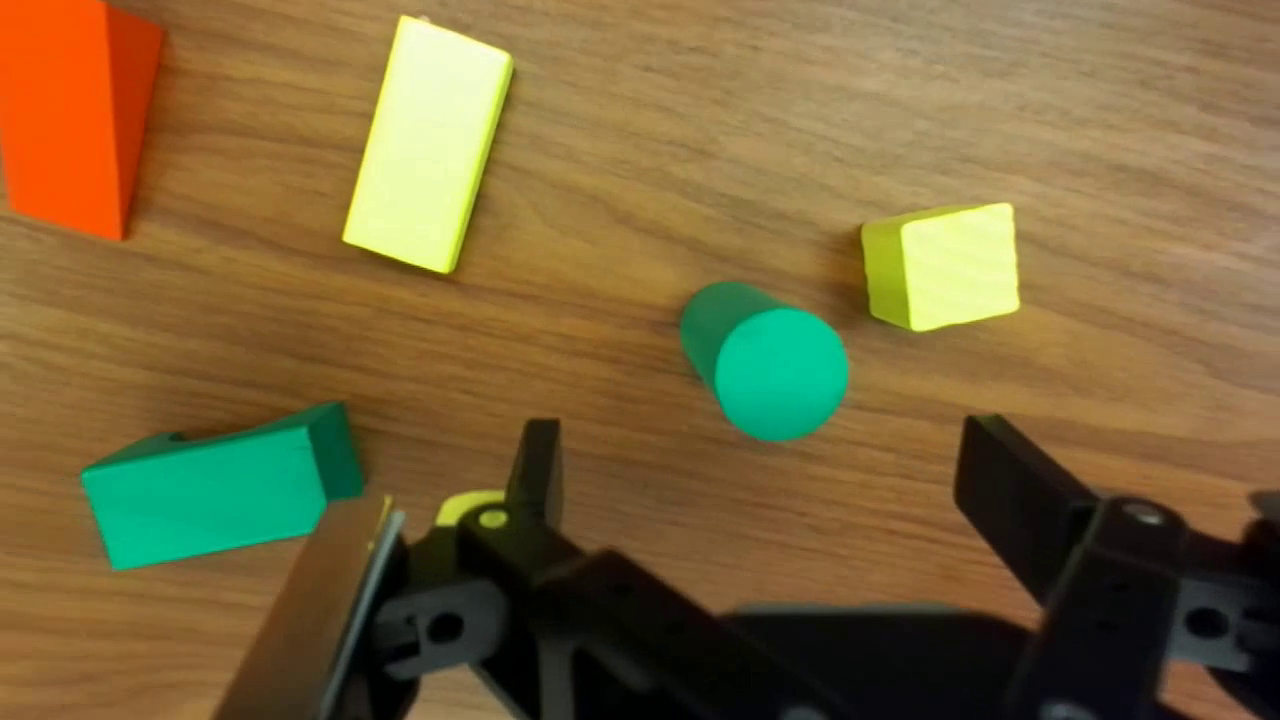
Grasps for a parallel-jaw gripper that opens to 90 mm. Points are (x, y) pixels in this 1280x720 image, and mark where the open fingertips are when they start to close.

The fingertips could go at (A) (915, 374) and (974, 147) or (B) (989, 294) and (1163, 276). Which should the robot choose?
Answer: A

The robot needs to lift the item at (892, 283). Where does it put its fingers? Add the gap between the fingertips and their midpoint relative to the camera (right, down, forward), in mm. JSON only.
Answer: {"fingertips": [[831, 177], [1002, 342]], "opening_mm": 72, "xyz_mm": [81, -29, 214]}

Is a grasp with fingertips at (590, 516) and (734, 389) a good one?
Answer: No

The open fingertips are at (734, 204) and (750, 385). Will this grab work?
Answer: No

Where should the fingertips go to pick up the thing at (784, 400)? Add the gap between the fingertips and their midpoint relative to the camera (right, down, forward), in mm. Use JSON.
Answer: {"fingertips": [[684, 417], [831, 280]], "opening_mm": 52, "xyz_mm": [30, -3, 190]}

